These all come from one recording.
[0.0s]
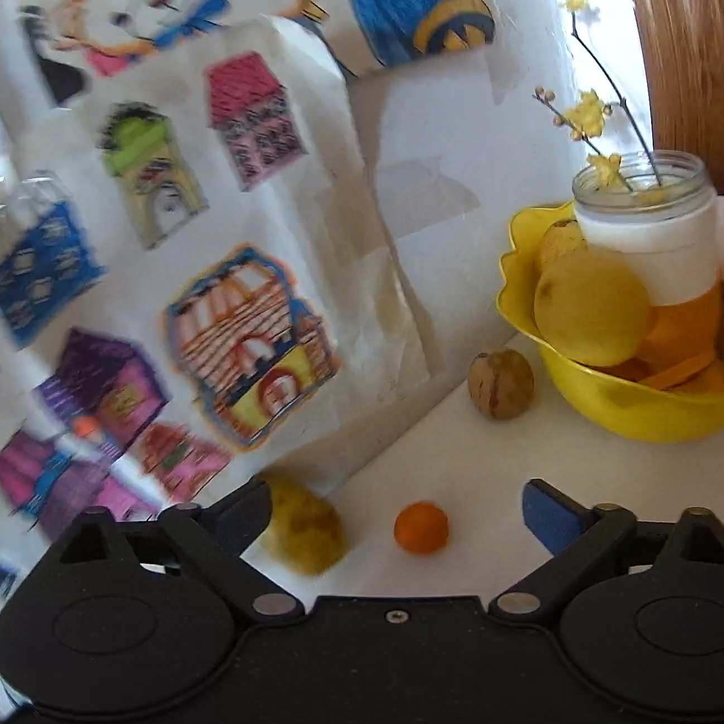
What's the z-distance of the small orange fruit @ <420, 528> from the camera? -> 23.3 centimeters
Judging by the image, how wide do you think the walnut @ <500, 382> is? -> 4.7 centimeters
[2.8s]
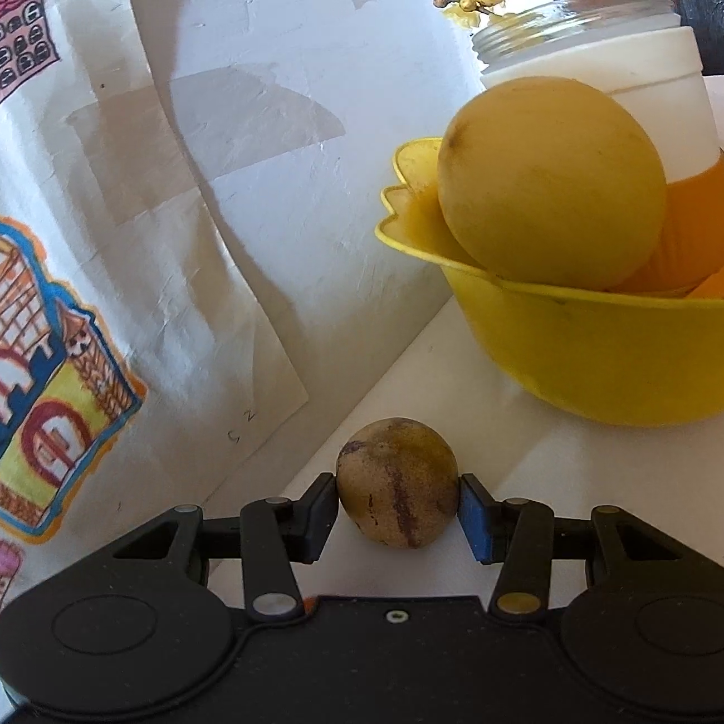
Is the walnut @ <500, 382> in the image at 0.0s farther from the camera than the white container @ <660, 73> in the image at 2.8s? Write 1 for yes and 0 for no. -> 1
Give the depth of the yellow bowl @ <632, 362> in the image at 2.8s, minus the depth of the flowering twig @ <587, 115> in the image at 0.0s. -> -9.4 centimeters
